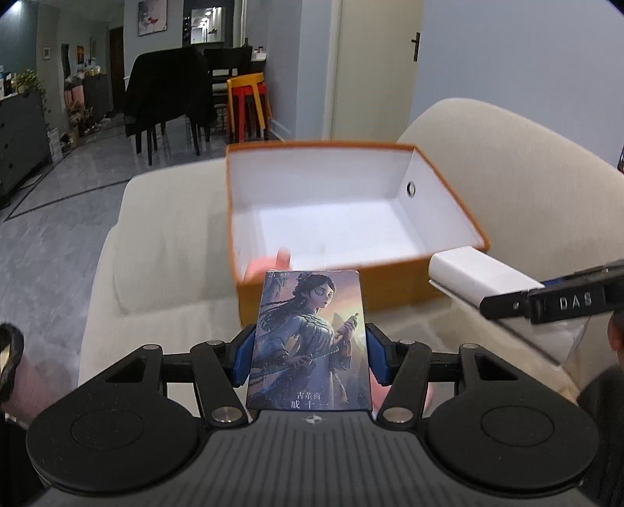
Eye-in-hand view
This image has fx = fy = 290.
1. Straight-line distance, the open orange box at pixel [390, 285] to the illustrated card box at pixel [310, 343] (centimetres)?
Approx. 19.9 centimetres.
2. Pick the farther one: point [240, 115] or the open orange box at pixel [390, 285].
Point [240, 115].
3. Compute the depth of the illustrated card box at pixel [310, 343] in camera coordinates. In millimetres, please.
Approx. 124 millimetres.
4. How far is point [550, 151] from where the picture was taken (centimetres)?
Approx. 34.2 centimetres.
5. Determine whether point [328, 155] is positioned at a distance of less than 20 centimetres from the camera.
No.
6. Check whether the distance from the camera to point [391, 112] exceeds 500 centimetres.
No.
